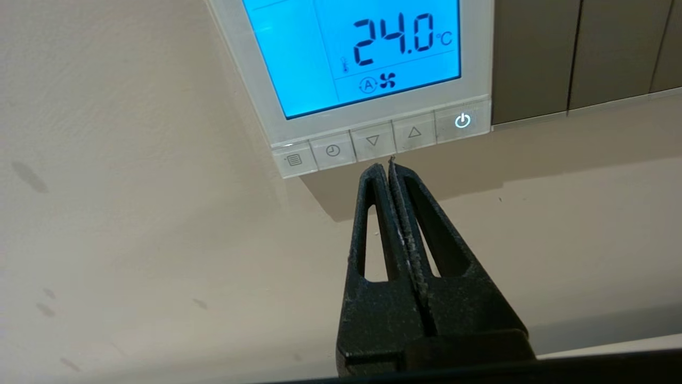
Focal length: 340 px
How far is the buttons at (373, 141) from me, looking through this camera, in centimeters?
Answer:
~13.1 centimeters.
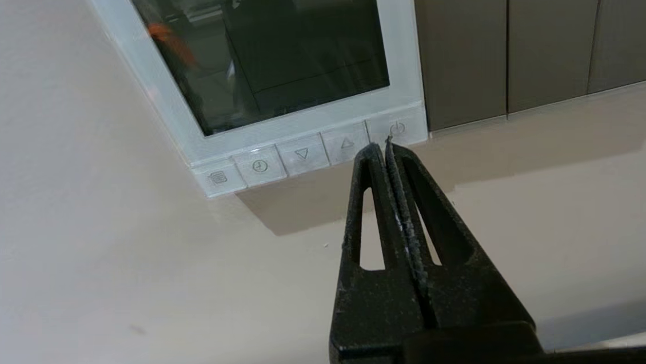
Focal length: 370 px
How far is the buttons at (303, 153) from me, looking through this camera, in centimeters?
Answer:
~12.9 centimeters.
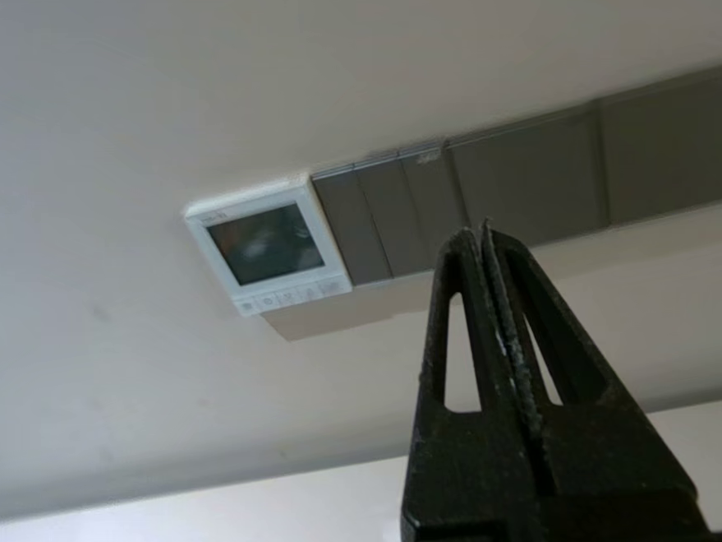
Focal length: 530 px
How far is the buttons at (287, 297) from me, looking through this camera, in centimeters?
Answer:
~36.3 centimeters.
